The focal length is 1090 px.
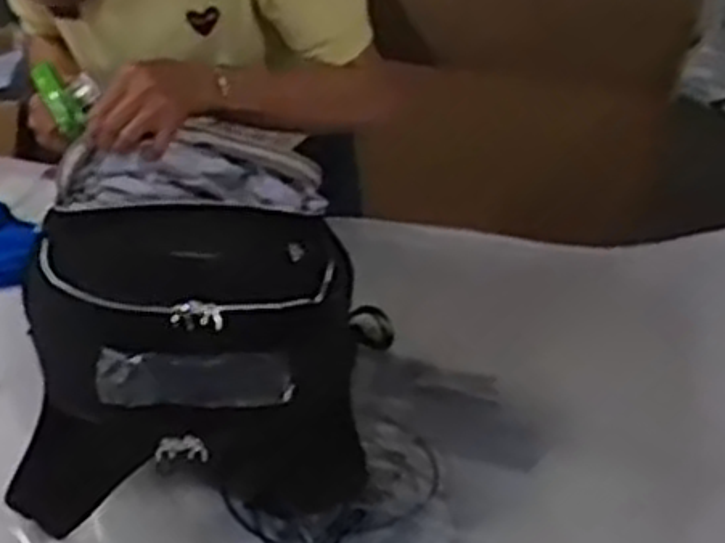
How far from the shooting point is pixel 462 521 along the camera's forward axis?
1.006 metres

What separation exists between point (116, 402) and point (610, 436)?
85.2 cm

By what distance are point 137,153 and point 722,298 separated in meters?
0.825

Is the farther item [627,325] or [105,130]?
[627,325]

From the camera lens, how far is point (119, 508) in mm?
945

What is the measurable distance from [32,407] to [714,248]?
94.9cm

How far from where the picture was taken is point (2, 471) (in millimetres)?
977

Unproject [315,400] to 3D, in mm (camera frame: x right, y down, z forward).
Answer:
(-45, 121, 1019)

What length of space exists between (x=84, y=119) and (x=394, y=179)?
45.48 inches

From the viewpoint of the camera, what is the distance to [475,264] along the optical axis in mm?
1570

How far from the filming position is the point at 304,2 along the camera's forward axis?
1111 mm

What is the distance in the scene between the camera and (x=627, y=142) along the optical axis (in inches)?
69.99

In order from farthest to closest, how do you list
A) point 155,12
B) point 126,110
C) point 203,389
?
point 155,12 → point 126,110 → point 203,389

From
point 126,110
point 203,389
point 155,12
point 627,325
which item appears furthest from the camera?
point 627,325

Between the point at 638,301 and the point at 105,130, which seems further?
the point at 638,301

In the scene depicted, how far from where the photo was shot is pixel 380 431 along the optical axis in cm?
113.0

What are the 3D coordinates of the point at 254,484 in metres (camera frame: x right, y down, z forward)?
(-0.101, 0.199, 1.005)

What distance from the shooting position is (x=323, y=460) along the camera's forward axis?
3.326 ft

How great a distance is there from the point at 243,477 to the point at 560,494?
300mm

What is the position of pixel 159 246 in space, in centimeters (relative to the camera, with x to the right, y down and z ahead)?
(-17.2, -2.1, 91.4)

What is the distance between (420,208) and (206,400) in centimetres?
131.3

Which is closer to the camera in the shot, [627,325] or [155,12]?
[155,12]

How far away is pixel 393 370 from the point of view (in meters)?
1.210
